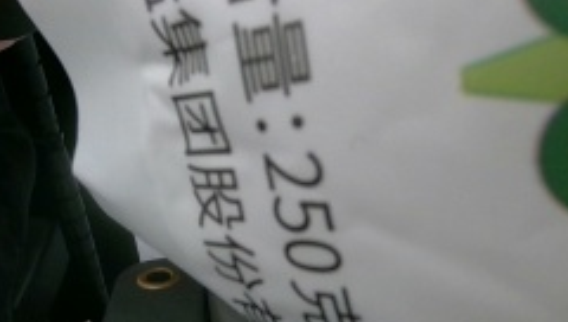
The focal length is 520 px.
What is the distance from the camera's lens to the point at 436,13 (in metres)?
0.04

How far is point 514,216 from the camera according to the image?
0.152ft

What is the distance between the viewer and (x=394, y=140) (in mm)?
49

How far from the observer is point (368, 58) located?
0.05 meters

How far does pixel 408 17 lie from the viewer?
47 mm

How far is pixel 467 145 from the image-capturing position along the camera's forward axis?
0.152 ft

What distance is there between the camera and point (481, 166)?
4.6 cm

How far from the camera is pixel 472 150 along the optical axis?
46mm
